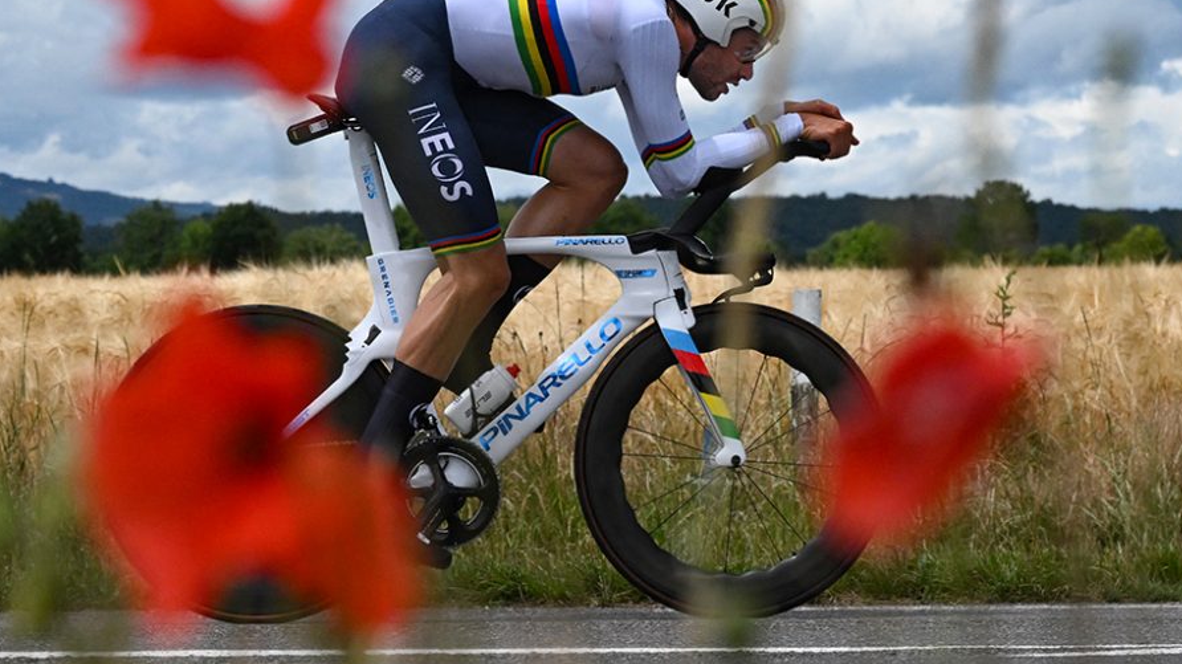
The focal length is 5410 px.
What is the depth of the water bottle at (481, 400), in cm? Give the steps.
Opposite edges: (450, 426), (519, 367)
True size ≈ 18.4 cm
Size in the image = sqrt((519 - 450)^2 + (426 - 367)^2) = 91 px
Depth = focal length * true size / size in the image = 5410 * 18.4 / 91 = 1093.9 cm
